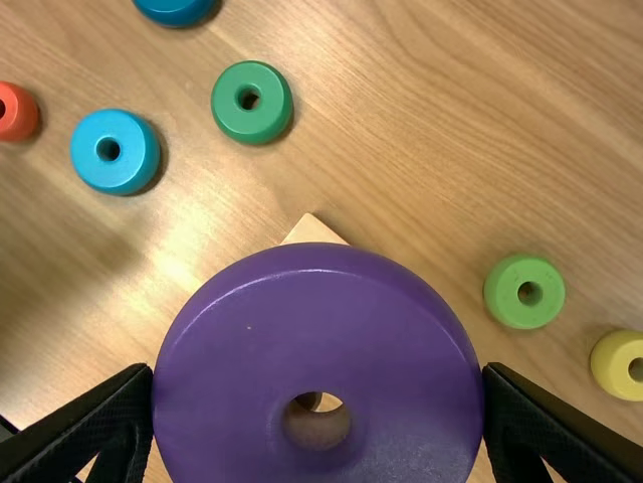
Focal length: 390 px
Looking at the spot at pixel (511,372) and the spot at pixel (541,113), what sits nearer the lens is the spot at pixel (511,372).
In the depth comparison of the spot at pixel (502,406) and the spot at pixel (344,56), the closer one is the spot at pixel (502,406).
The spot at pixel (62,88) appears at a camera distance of 29.8 centimeters.
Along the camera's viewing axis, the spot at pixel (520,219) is 28.6 centimeters out.
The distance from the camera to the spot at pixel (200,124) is 29.4 centimeters.
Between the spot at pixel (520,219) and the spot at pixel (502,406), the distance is 23.8 centimeters.
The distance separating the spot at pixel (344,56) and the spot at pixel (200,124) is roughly 11.9 centimeters.
